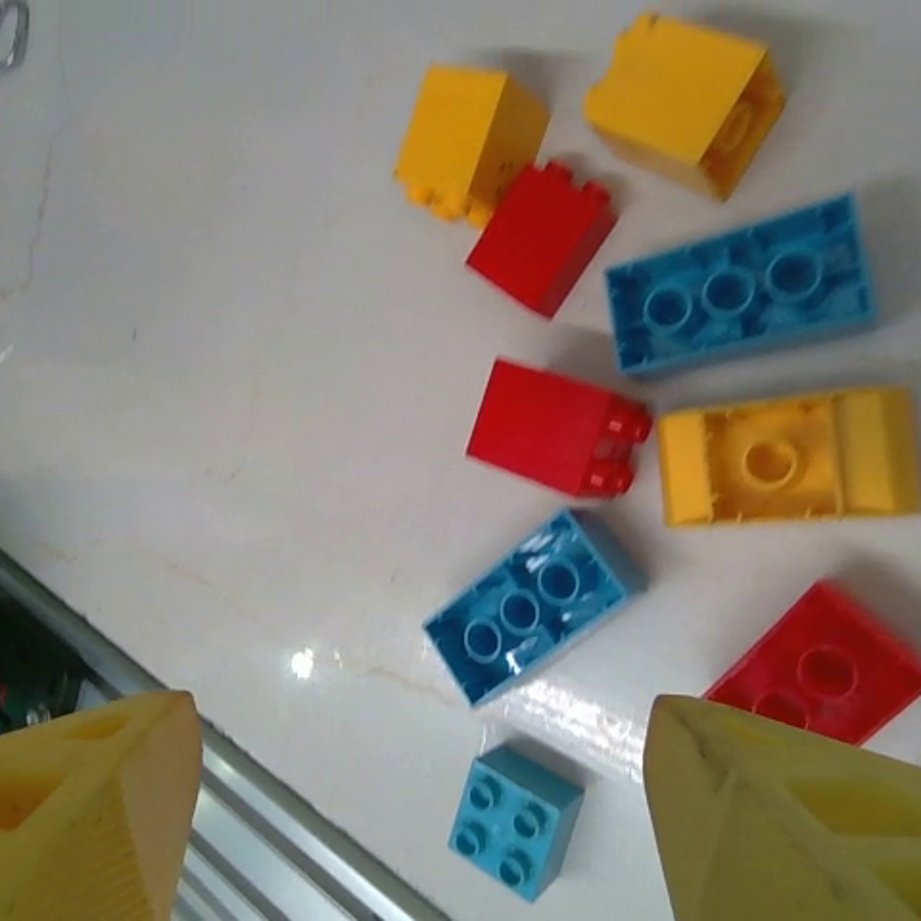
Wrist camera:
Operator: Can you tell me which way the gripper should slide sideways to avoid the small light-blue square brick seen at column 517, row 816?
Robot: Left.
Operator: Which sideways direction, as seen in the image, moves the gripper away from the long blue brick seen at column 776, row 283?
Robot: Left.
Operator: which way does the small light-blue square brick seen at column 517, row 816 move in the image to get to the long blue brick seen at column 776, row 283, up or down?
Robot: Up.
